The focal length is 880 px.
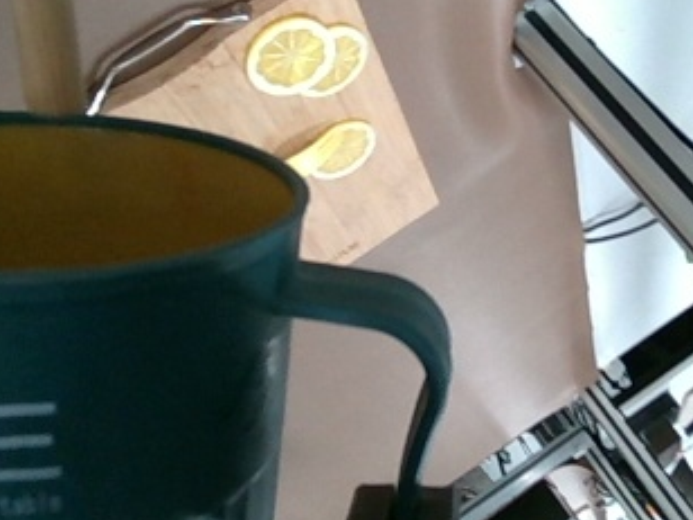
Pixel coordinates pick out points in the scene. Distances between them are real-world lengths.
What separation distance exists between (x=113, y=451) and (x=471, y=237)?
0.843 metres

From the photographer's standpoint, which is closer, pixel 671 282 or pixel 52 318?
pixel 52 318

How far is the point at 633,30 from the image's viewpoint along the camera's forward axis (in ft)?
2.608

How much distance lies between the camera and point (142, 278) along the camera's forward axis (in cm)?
11.0

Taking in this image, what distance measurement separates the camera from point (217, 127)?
57.8 cm

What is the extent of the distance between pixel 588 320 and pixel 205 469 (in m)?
1.343

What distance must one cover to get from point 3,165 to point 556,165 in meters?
0.799

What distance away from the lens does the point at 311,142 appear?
2.081 ft

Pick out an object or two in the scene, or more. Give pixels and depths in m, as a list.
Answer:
- cup (3,408): 0.110 m

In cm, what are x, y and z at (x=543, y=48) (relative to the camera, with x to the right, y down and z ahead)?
(15.0, -16.1, 64.7)

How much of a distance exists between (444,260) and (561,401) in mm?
891

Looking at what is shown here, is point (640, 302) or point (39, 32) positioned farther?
point (640, 302)

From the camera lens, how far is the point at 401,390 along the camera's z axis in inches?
46.98

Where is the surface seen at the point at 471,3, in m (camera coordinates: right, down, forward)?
(0.089, -0.183, 0.612)

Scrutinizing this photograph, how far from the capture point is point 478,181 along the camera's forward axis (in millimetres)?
849

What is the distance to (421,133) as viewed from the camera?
2.335 ft

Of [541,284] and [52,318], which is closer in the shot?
[52,318]

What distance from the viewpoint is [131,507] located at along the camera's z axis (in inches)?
4.81
